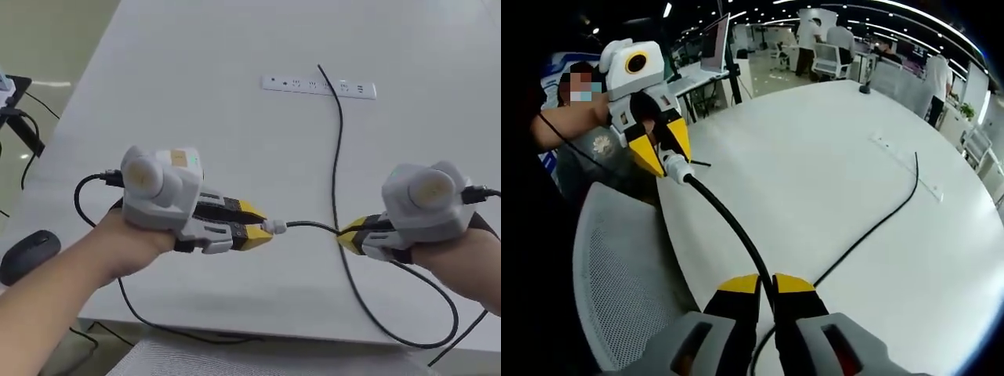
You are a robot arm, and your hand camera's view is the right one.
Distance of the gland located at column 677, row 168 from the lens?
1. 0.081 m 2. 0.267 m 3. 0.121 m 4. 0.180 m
3
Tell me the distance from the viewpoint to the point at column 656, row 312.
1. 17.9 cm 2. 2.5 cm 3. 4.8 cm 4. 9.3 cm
1
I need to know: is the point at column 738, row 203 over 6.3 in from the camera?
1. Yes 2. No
1
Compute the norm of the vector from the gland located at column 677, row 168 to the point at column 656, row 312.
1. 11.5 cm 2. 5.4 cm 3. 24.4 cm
3
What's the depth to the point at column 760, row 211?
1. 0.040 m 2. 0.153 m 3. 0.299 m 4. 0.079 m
3
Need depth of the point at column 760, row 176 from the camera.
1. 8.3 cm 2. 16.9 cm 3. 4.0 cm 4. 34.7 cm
4
